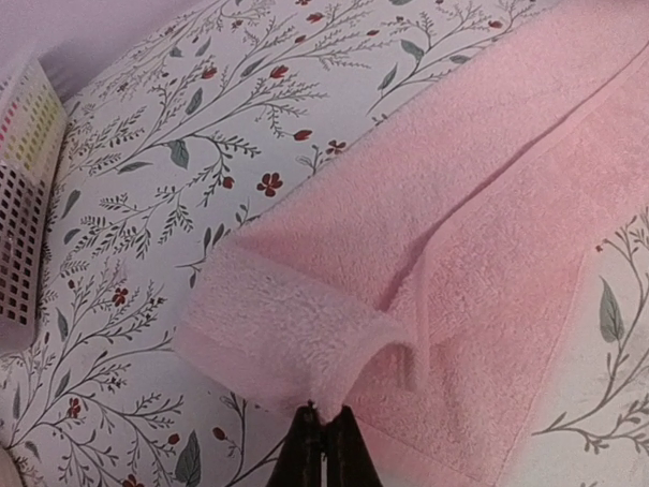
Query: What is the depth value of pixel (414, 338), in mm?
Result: 154 millimetres
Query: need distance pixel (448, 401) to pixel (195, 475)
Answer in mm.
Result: 136 millimetres
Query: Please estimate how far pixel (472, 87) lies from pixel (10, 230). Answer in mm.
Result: 351 millimetres
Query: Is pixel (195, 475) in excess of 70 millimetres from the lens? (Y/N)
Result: Y
